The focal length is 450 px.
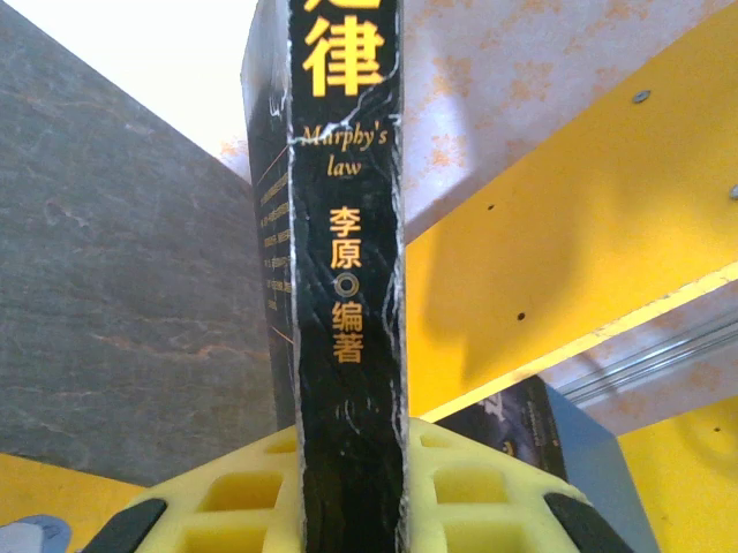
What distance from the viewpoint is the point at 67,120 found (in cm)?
46.5

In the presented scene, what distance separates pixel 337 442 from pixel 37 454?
0.338m

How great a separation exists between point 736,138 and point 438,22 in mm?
339

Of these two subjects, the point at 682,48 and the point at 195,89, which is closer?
the point at 682,48

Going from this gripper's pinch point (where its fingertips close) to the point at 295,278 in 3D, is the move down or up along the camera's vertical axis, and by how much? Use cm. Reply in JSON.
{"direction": "up", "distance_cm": 3.5}

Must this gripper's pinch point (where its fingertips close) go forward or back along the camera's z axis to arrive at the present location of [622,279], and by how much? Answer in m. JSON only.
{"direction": "forward", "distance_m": 0.158}

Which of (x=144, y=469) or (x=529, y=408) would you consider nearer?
(x=144, y=469)

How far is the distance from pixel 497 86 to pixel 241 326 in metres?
0.402

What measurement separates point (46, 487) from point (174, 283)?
0.211m

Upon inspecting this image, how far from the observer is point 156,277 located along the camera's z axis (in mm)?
439

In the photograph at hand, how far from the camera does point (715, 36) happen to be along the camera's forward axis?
30.0cm

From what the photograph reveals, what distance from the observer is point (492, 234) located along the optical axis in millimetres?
365

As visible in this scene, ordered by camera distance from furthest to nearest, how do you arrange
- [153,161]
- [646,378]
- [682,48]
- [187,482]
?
1. [646,378]
2. [153,161]
3. [682,48]
4. [187,482]

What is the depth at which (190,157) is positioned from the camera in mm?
570

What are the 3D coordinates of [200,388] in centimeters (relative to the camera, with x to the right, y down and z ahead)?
(-14.8, 10.1, 40.9)

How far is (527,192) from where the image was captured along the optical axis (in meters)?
0.359

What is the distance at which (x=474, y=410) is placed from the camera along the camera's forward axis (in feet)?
1.258

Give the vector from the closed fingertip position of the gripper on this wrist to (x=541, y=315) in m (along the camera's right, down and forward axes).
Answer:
(0.110, -0.011, 0.189)

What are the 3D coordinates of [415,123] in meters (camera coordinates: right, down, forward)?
(0.065, -0.192, 0.566)

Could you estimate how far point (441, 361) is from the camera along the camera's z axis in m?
0.331

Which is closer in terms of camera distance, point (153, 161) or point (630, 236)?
point (630, 236)

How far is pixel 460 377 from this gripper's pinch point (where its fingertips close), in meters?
0.224

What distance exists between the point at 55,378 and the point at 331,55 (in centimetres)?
36.9

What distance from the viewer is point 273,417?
1.470 ft

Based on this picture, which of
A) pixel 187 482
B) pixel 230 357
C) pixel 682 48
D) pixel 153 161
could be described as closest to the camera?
pixel 187 482

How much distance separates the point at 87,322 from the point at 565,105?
557 millimetres

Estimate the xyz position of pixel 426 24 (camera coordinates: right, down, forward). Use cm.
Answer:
(6.8, -27.7, 49.2)
